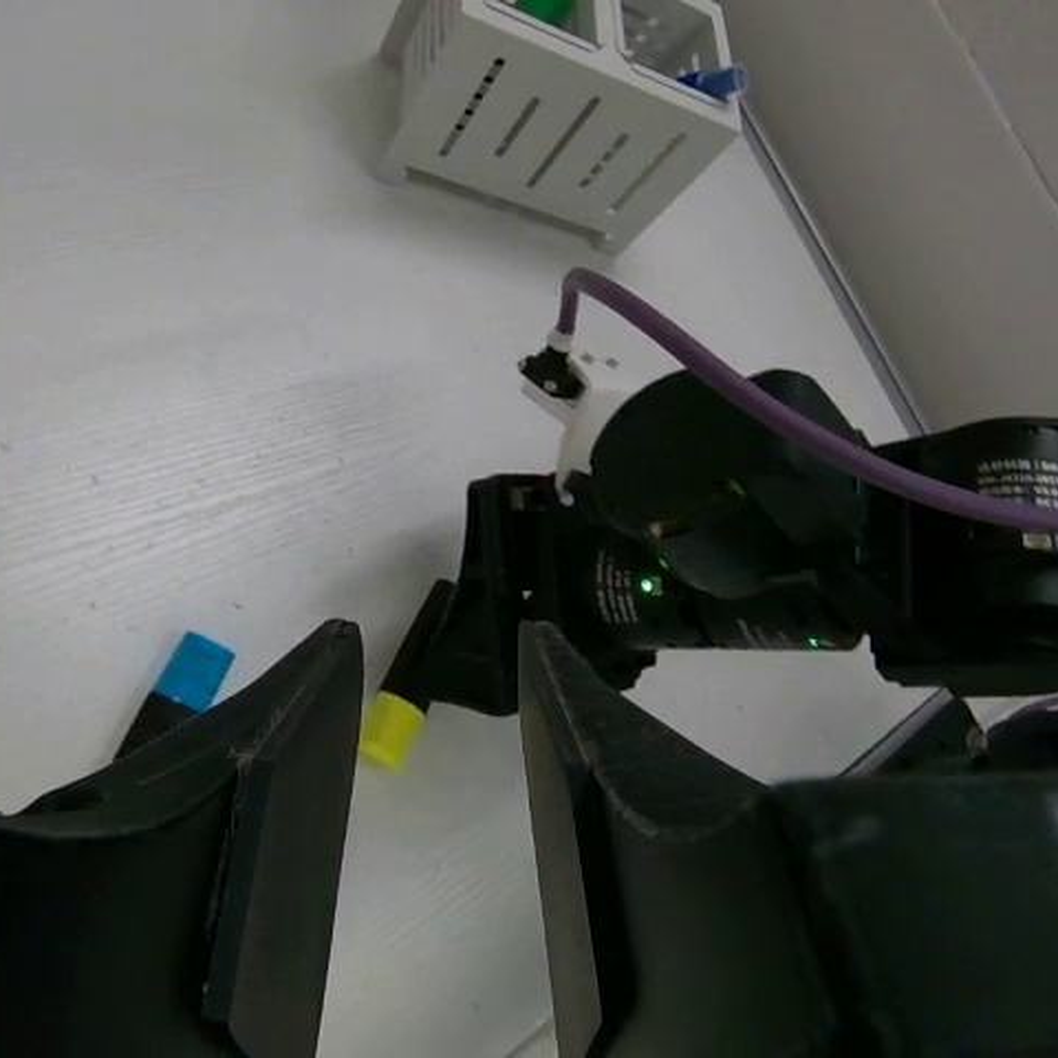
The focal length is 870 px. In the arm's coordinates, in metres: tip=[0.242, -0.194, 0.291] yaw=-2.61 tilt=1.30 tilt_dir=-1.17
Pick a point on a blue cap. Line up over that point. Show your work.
Blue cap: pixel (197, 666)
Spot straight below the gripper: (184, 791)
Error right in the image ~ -0.003 m
Error up in the image ~ 0.053 m
Image right, in the arm's axes = (cos(yaw), sin(yaw)) = (cos(-2.61), sin(-2.61)) = (-0.862, -0.507)
Image up, in the arm's axes = (-sin(yaw), cos(yaw)) = (0.507, -0.862)
Move = error right * image right + error up * image up = -0.003 * (-0.862, -0.507) + 0.053 * (0.507, -0.862) = (0.029, -0.044) m
New position = tip + move = (0.242, -0.194) + (0.029, -0.044) = (0.271, -0.238) m
Distance to move = sqrt(0.029**2 + (-0.044)**2) = 0.053 m
Lined up before moving (within 0.02 m)? 0.053 >= 0.02, so no
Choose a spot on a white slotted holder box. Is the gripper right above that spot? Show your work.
White slotted holder box: pixel (569, 122)
Spot straight below the gripper: (184, 791)
Error right in the image ~ 0.158 m
Error up in the image ~ 0.376 m
Image right, in the arm's axes = (cos(yaw), sin(yaw)) = (cos(-2.61), sin(-2.61)) = (-0.862, -0.507)
Image up, in the arm's axes = (-sin(yaw), cos(yaw)) = (0.507, -0.862)
Move = error right * image right + error up * image up = 0.158 * (-0.862, -0.507) + 0.376 * (0.507, -0.862) = (0.054, -0.404) m
New position = tip + move = (0.242, -0.194) + (0.054, -0.404) = (0.296, -0.598) m
Distance to move = sqrt(0.054**2 + (-0.404)**2) = 0.408 m
Lined up (within 0.02 m)? 0.408 >= 0.02, so no
